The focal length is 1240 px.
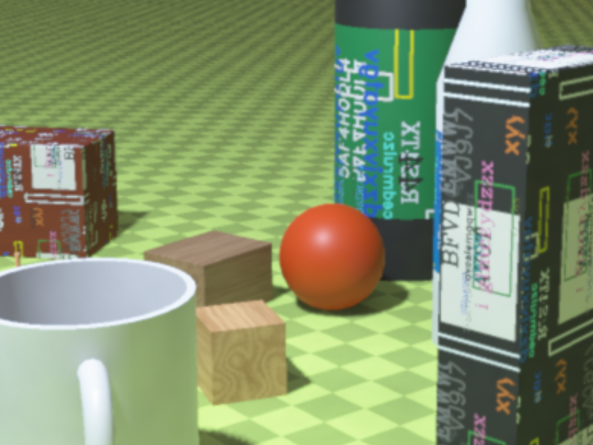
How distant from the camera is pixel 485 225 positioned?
454 millimetres

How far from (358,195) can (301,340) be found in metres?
0.131

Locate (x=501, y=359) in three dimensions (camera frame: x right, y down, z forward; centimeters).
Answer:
(7.6, 5.1, 46.1)

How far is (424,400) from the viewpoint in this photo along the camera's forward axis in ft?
1.928

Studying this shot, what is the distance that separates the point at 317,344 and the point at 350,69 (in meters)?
0.181

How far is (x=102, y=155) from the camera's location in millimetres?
831

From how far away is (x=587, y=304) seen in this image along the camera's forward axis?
1.599ft

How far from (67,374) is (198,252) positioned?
0.894 feet

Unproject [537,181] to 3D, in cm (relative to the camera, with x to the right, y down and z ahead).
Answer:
(8.7, -1.5, 44.4)

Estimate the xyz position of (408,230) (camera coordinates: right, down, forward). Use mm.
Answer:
(68, 5, 757)

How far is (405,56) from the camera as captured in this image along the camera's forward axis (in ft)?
2.395

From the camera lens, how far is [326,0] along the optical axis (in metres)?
2.821

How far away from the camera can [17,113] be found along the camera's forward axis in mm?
1361

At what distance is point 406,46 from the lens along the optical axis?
0.728 m

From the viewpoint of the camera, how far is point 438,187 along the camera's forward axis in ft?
2.090

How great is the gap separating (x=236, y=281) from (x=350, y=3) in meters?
0.181
